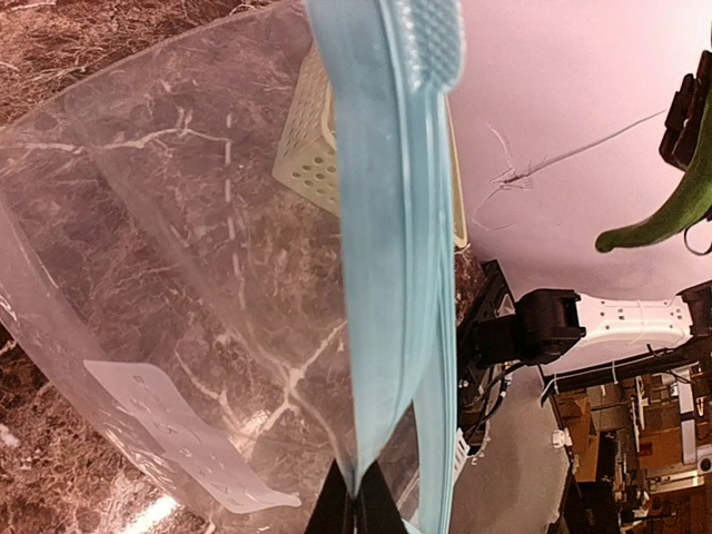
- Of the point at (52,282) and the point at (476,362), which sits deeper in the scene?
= point at (476,362)
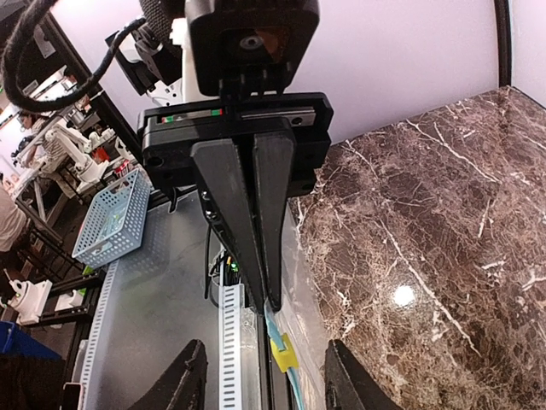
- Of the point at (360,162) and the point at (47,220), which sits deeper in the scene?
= point at (47,220)
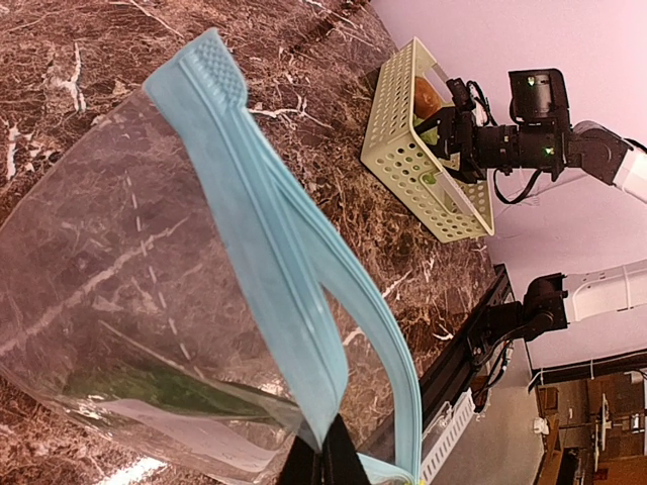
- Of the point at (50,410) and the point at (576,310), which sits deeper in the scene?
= point at (576,310)
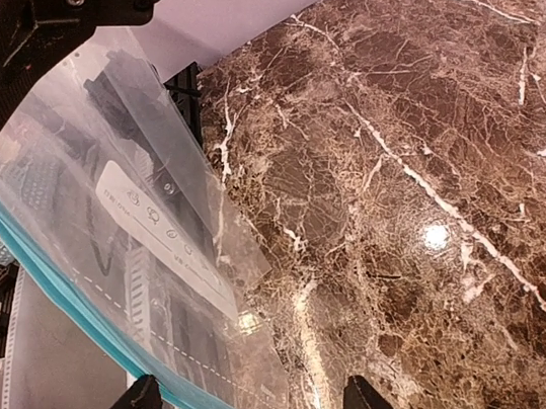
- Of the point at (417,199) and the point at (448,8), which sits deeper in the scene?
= point at (448,8)
